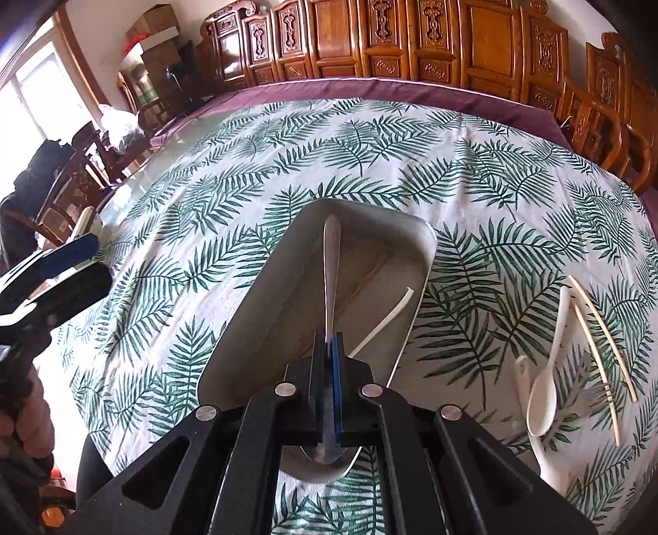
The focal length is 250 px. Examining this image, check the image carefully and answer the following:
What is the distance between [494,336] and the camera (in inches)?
7.13

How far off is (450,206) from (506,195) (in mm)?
92

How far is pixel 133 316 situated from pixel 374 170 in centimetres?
38.9

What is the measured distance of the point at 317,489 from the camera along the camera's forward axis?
0.148 meters

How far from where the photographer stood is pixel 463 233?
239 millimetres

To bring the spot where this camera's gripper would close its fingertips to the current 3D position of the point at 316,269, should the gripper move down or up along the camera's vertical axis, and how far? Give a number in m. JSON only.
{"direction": "up", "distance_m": 0.045}

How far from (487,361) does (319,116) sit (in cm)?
49.7

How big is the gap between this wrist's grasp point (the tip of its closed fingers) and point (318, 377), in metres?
0.041

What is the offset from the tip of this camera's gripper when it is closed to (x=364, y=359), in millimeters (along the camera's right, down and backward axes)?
(29, 29, -68)

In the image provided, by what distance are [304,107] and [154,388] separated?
60.0 cm

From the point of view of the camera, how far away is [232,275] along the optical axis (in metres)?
0.270

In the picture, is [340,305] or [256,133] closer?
[340,305]

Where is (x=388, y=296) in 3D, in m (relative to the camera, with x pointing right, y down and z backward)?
(0.054, 0.016, -0.221)

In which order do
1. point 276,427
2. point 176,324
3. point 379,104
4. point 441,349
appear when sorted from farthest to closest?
point 379,104 → point 176,324 → point 441,349 → point 276,427

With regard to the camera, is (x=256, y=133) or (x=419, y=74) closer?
(x=256, y=133)

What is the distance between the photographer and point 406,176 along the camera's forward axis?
0.974 ft

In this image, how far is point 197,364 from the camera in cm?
22.2

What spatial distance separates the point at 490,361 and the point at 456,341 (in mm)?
37

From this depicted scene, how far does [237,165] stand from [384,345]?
381 millimetres

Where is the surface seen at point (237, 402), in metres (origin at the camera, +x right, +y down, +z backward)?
(-0.078, 0.106, -0.189)

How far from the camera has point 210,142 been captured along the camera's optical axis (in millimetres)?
500

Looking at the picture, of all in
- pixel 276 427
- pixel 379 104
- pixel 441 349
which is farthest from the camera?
pixel 379 104

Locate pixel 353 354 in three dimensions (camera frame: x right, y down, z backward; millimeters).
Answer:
(22, 63, -201)

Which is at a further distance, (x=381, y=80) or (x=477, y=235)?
(x=381, y=80)

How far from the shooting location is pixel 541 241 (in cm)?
21.2

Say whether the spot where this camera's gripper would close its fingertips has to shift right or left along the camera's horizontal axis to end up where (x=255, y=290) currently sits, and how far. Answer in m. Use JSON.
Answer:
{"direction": "left", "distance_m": 0.058}

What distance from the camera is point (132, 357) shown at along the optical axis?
9.46 inches
